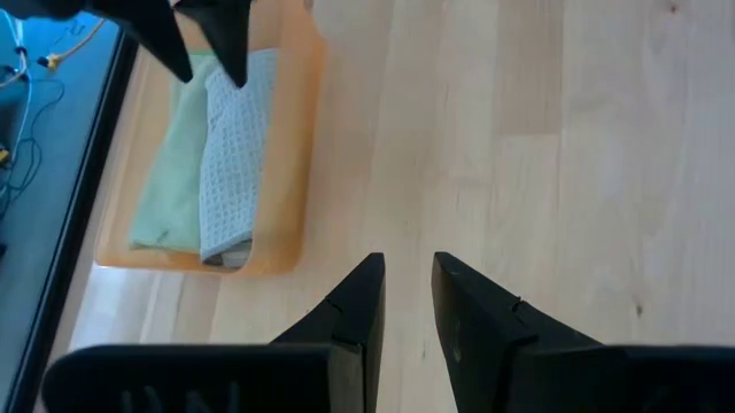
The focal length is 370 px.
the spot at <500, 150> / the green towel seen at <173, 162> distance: 29 cm
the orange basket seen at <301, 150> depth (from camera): 33 cm
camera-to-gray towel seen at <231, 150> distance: 32 cm
